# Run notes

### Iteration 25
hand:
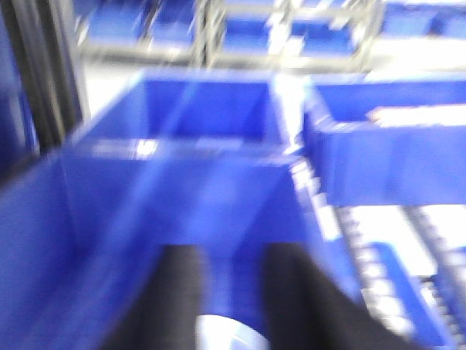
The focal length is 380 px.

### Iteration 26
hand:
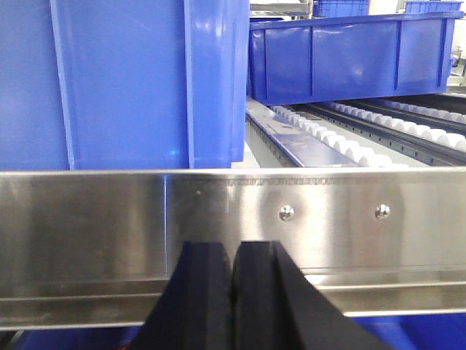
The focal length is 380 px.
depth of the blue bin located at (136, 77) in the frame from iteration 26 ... 22 cm.
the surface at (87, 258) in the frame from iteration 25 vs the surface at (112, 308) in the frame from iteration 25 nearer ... The surface at (112, 308) in the frame from iteration 25.
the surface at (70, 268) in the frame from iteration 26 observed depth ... 23 cm.
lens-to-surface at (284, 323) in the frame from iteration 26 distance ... 8 cm.
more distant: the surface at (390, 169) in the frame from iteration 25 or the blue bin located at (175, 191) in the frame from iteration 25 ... The surface at (390, 169) in the frame from iteration 25.
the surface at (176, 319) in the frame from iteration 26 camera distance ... 8 cm.
